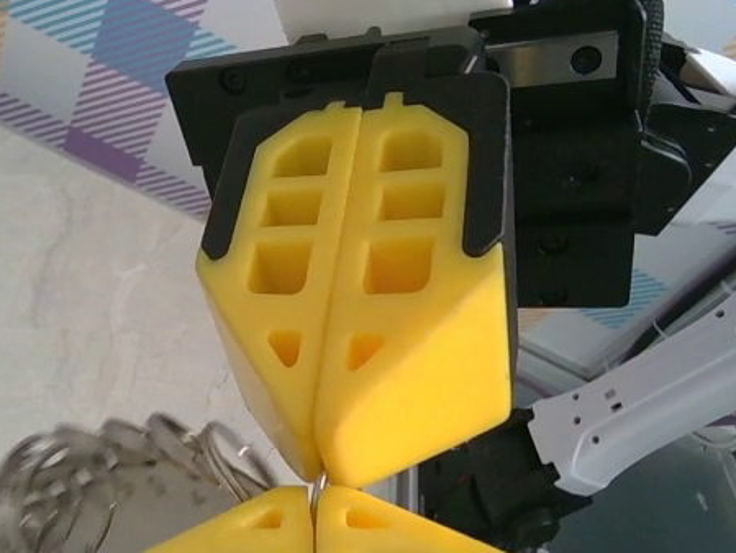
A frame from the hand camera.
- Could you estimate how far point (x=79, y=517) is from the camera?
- About 0.418 meters.
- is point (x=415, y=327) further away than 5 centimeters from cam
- Yes
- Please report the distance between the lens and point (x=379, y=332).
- Estimated at 0.090 meters.
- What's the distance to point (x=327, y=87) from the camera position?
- It's 0.132 meters away.
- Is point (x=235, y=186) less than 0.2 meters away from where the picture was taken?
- Yes
